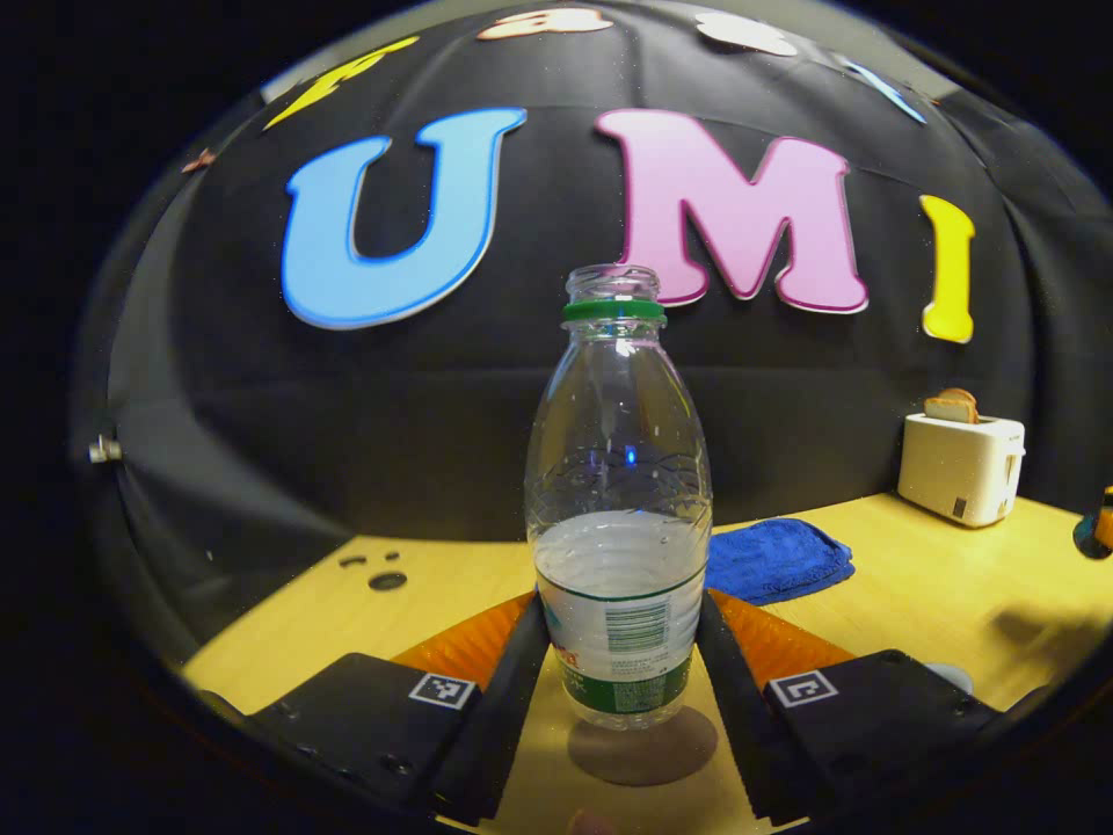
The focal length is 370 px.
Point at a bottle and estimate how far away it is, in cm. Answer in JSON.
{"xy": [619, 465], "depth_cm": 9.5}
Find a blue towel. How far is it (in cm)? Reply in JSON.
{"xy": [779, 560], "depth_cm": 33.4}
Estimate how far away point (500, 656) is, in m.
0.086
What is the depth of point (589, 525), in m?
0.096
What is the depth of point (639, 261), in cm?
33.3
